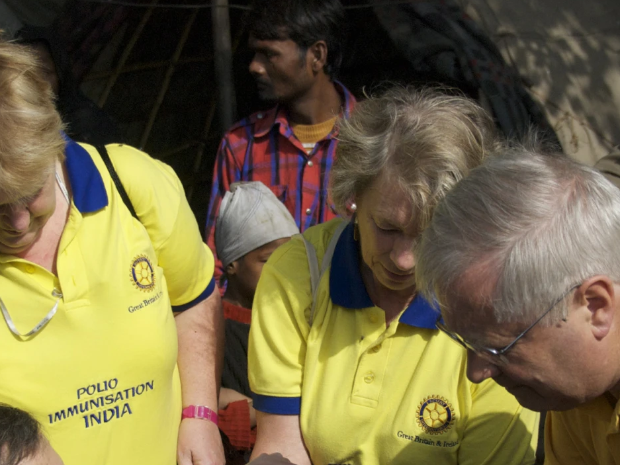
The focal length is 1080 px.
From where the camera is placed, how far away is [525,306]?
1937mm

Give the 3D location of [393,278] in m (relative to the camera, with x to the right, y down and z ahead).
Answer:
(0.21, 0.11, 2.69)

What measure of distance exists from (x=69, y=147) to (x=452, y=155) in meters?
1.06

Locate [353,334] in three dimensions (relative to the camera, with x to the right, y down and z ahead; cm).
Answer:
(11, 26, 276)

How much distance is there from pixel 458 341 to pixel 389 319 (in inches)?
20.5

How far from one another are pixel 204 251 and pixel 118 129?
291cm

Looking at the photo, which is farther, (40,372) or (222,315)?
(222,315)

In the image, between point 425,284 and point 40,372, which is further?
point 40,372

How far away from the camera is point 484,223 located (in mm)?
1984

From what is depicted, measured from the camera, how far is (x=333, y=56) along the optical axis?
202 inches

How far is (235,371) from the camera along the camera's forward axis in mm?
4097

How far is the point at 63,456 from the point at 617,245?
4.94 feet

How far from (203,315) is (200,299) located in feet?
0.16

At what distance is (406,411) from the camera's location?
2.66 meters

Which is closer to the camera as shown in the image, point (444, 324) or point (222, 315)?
point (444, 324)

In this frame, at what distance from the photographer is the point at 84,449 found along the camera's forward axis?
9.01 feet

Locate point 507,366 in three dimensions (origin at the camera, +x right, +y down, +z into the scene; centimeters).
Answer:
(37, 25, 201)

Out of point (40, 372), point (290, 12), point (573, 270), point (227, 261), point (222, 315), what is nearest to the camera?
point (573, 270)

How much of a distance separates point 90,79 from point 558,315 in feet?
21.1

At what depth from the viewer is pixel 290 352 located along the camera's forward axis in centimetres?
279

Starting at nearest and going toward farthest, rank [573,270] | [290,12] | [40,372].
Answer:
[573,270]
[40,372]
[290,12]

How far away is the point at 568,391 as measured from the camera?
2030mm

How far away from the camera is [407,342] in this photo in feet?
8.90
